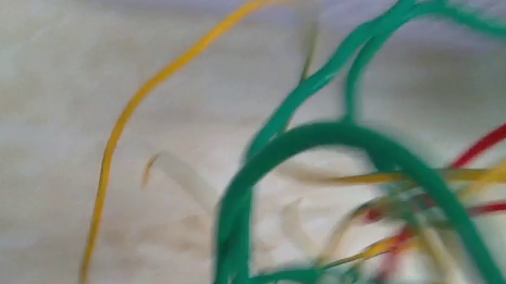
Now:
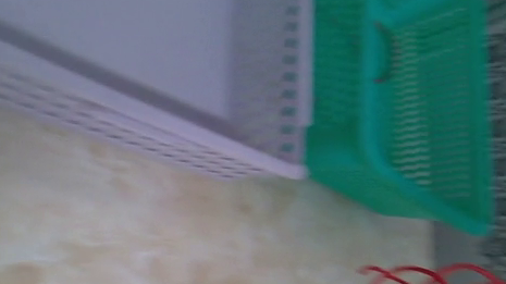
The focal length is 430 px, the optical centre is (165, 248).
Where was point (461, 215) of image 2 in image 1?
out of view
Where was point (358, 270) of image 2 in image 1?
out of view
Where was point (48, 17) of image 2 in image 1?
out of view
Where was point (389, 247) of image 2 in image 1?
out of view
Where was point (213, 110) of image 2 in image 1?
out of view
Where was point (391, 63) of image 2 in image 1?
out of view
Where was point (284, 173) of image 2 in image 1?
out of view
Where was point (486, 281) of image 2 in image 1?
out of view
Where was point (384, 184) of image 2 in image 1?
out of view
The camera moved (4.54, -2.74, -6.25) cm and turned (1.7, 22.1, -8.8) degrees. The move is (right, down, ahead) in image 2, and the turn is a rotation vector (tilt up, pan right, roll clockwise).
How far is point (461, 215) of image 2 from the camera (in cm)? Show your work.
In image 1: out of view, so can't triangulate
Depth ≈ 41.3 cm
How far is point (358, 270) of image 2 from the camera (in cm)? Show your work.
In image 1: out of view, so can't triangulate
Depth ≈ 49.0 cm
